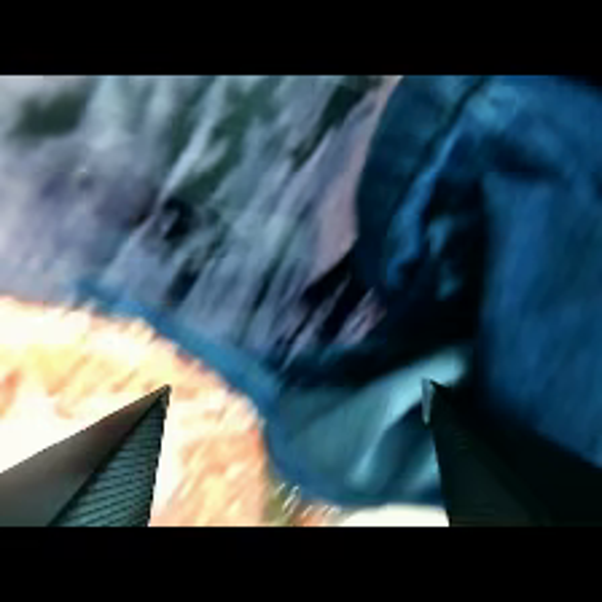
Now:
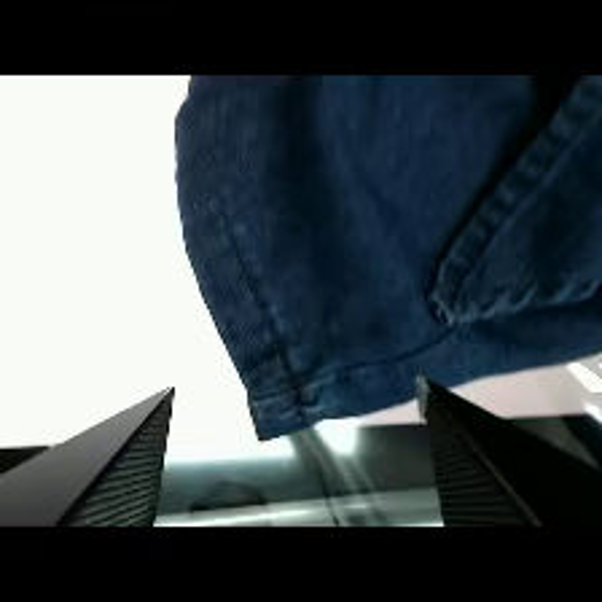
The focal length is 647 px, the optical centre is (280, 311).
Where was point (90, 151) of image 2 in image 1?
out of view
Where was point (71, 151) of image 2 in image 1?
out of view
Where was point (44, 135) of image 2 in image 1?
out of view
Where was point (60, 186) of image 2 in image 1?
out of view
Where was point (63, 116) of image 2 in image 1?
out of view
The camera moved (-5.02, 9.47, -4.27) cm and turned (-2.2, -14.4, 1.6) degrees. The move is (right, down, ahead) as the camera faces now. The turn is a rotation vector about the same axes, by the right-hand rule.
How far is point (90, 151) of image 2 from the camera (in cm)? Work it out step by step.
In image 1: out of view, so can't triangulate
Estimated depth ≈ 20.2 cm
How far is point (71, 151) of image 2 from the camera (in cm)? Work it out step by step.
In image 1: out of view, so can't triangulate
Estimated depth ≈ 20.0 cm
